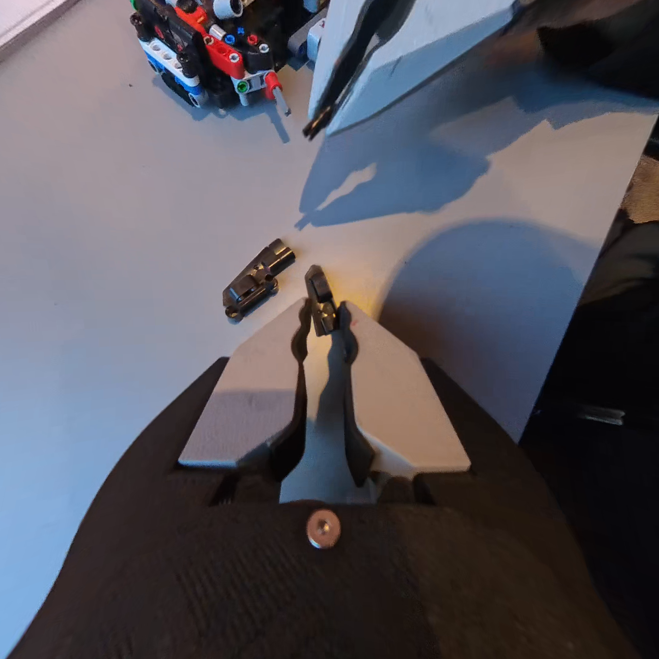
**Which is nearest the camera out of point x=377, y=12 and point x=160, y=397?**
point x=377, y=12

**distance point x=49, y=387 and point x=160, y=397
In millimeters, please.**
about 53 mm

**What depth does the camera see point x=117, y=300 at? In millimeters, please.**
about 148 mm

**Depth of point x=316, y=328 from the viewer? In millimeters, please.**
about 151 mm

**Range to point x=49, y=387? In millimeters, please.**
about 139 mm

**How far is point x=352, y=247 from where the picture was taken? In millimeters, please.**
about 163 mm

